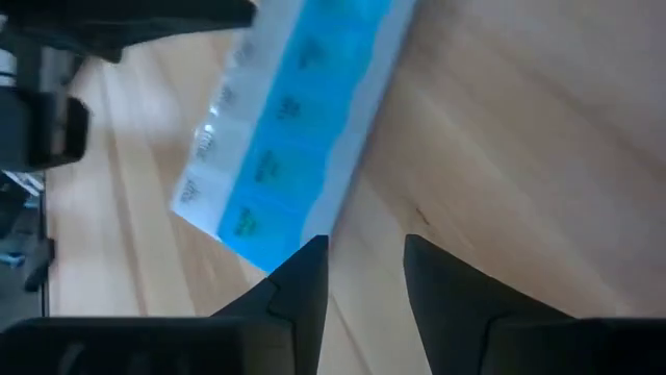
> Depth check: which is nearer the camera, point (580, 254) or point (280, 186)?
Point (580, 254)
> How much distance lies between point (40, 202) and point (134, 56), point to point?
Around 21.7 cm
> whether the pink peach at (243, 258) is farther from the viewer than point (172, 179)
Not in frame
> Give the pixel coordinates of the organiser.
(281, 135)
